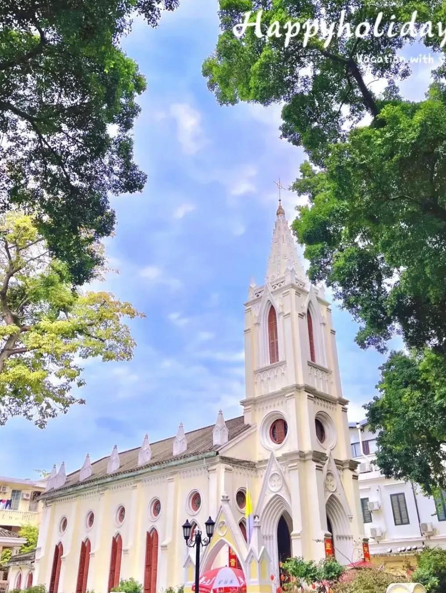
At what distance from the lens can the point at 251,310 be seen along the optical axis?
2867 centimetres

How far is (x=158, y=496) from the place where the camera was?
85.7 ft

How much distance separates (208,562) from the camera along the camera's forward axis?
19856 mm

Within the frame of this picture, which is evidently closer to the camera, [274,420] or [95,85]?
[95,85]

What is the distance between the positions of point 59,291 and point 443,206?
1445cm

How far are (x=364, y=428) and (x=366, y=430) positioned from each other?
0.43m

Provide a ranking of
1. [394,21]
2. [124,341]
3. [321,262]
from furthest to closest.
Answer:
[124,341], [321,262], [394,21]

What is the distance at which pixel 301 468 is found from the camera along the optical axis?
22548 millimetres

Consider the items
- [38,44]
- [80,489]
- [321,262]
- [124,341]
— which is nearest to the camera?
[38,44]

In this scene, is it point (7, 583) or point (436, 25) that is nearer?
point (436, 25)

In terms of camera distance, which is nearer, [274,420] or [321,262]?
[321,262]

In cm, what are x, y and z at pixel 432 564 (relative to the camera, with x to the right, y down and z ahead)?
(738, 945, 1853)

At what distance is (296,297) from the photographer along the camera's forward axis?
87.7 ft

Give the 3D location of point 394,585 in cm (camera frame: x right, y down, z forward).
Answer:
(345, 580, 1060)

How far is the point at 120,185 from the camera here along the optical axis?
13.4m

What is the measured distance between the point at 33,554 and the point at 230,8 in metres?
34.1

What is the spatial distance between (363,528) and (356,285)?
42.8ft

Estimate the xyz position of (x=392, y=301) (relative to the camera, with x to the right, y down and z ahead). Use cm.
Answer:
(514, 15, 1574)

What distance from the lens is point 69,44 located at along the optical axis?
990cm

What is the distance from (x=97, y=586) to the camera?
2703cm

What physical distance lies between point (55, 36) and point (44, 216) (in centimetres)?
875

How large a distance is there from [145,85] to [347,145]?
5474mm

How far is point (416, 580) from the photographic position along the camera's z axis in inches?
684
